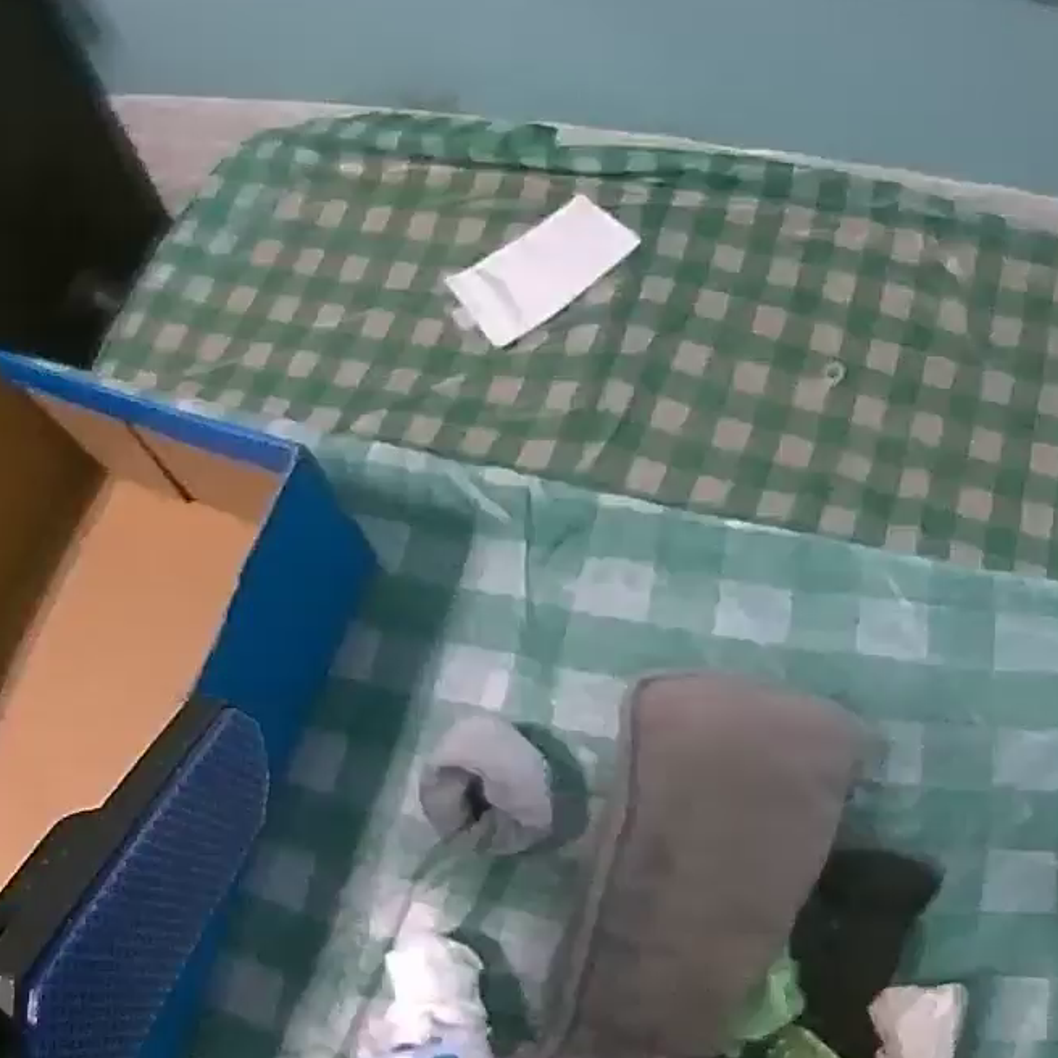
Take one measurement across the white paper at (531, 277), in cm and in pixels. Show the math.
Real size ≈ 19.4 cm
Edge pixels: (464, 320), (620, 222)
Size in pixels = √((620 − 464)² + (320 − 222)²) = 184 px
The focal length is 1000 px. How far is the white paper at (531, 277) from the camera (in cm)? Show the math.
Depth = focal length × real size / size in pixels = 1000 × 19.4 / 184 = 105.4 cm
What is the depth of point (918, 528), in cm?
86.3
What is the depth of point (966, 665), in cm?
45.5
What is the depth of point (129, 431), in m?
0.454
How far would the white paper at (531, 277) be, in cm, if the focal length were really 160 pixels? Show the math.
Depth = focal length × real size / size in pixels = 160 × 19.4 / 184 = 16.9 cm
